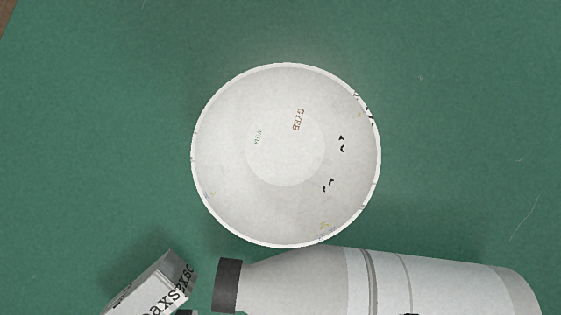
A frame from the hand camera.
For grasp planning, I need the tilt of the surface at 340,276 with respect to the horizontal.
55 deg
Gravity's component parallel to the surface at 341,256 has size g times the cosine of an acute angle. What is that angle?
9 deg
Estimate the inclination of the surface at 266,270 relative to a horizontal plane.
71 deg
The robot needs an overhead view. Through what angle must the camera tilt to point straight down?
12 deg
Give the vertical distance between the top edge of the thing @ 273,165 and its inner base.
3 centimetres
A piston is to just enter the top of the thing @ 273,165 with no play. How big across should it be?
9 centimetres
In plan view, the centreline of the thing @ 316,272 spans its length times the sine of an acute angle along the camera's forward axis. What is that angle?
8 deg
